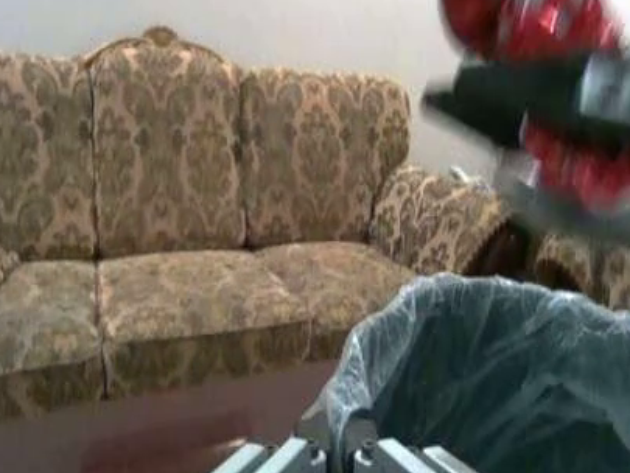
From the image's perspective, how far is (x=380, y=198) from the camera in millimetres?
2183

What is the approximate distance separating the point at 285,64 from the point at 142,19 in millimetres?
630

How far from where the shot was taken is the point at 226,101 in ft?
6.408

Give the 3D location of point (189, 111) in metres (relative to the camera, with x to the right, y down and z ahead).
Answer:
(-0.469, -0.348, 1.883)

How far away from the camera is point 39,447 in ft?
2.522

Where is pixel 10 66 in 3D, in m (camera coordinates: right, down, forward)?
(-0.996, -0.416, 1.643)

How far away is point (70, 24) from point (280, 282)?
113.8 centimetres

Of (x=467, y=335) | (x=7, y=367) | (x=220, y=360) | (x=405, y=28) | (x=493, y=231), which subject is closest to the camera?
(x=467, y=335)

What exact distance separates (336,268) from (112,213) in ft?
2.627

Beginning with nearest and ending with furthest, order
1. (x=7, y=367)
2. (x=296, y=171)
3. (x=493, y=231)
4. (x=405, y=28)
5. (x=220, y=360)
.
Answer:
(x=7, y=367), (x=220, y=360), (x=493, y=231), (x=296, y=171), (x=405, y=28)

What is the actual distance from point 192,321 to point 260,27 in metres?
1.266

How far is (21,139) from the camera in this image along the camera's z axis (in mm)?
1651

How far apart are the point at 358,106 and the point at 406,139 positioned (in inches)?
10.39

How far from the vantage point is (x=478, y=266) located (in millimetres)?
1740

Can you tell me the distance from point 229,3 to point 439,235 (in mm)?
1166

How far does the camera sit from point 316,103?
206.9 cm

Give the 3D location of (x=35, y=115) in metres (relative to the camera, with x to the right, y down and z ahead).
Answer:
(-0.933, -0.300, 1.673)

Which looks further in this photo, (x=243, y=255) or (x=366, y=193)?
(x=366, y=193)

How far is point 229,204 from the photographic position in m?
1.943

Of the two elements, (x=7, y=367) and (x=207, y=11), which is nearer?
(x=7, y=367)

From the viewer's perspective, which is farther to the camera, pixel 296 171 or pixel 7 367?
pixel 296 171

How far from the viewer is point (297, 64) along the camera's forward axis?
2.359m

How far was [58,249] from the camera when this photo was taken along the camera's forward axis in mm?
1682
